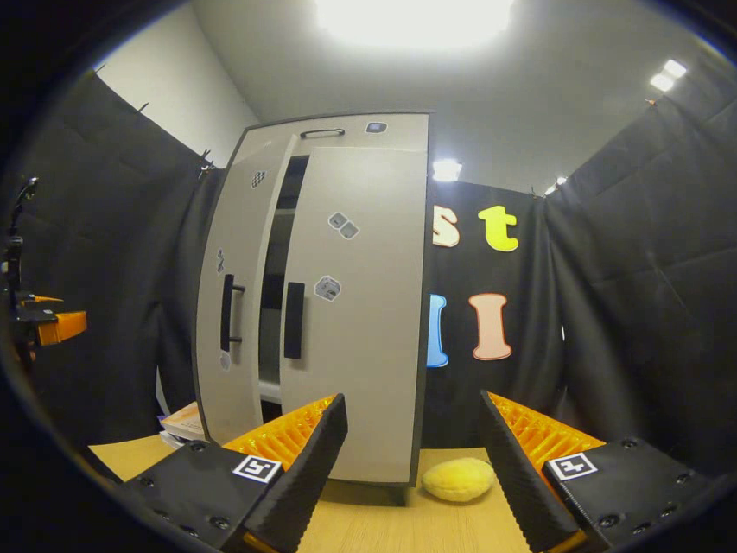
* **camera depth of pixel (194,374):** 20.7 in
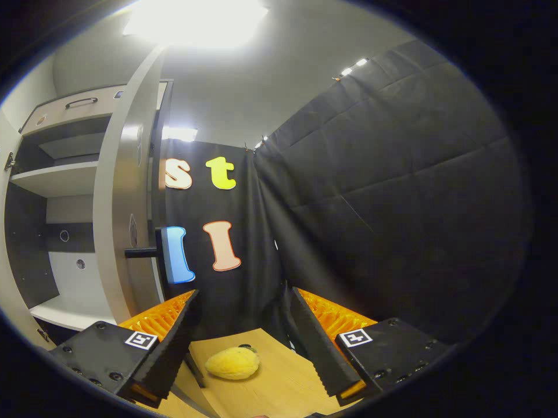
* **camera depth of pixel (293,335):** 35.6 in
